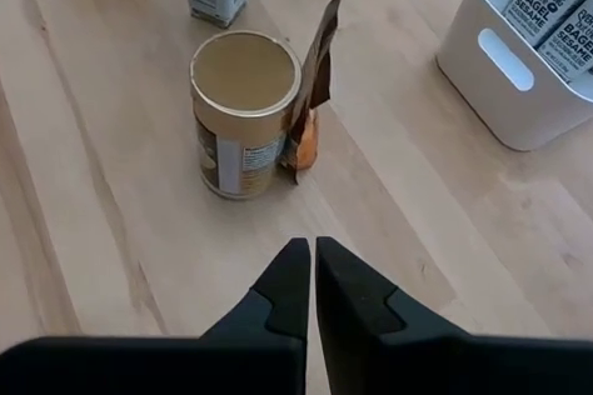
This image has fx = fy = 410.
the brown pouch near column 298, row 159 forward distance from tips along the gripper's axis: 0.16 m.
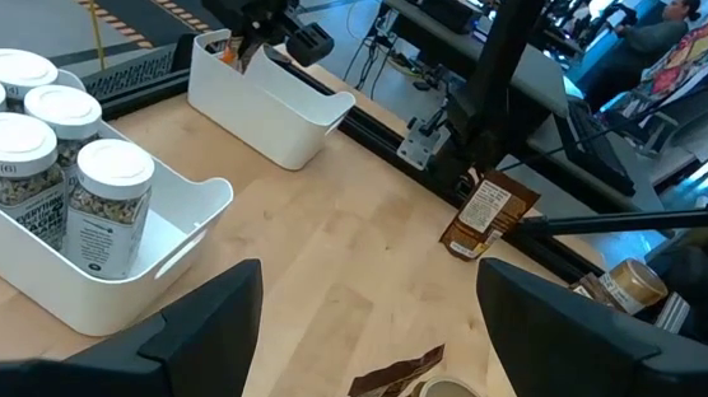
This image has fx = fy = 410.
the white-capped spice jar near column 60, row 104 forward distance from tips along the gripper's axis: 0.18 m.
